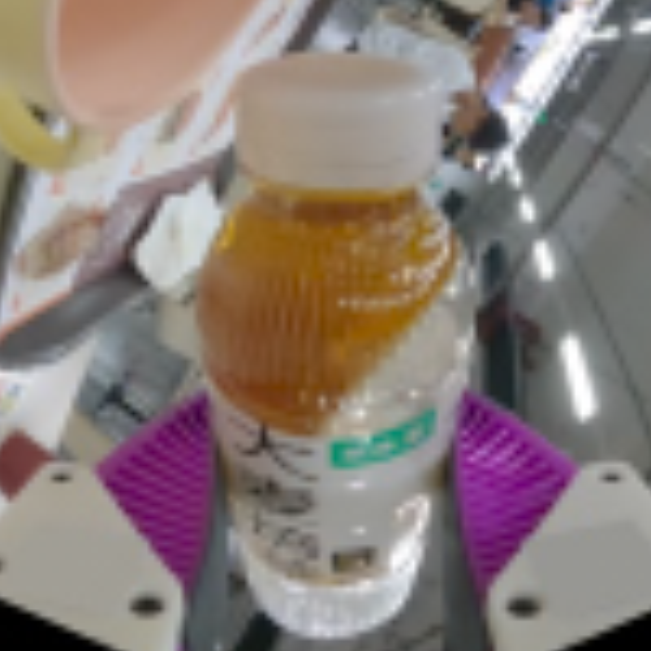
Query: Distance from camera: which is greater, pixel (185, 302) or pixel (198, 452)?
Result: pixel (185, 302)
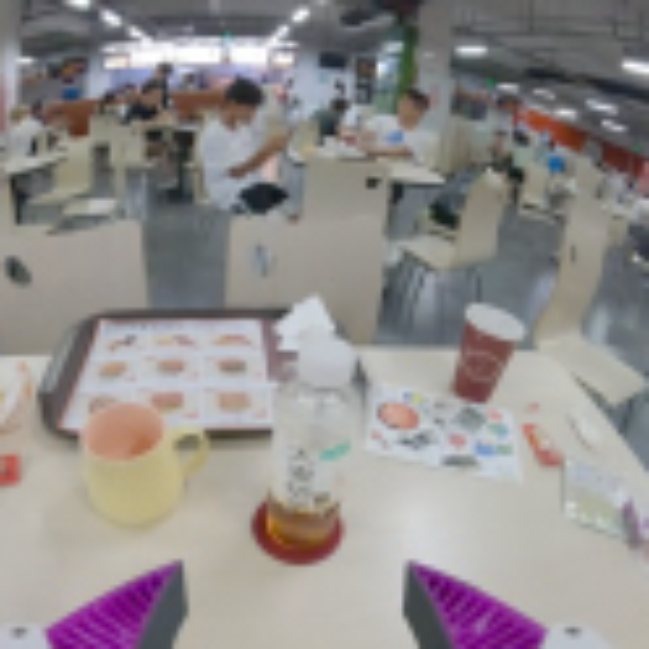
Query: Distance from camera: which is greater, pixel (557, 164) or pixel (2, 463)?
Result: pixel (557, 164)
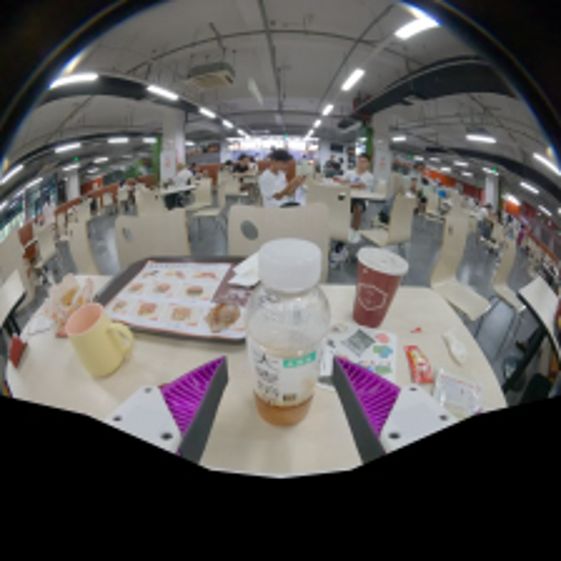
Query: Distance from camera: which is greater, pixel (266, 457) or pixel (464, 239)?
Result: pixel (464, 239)
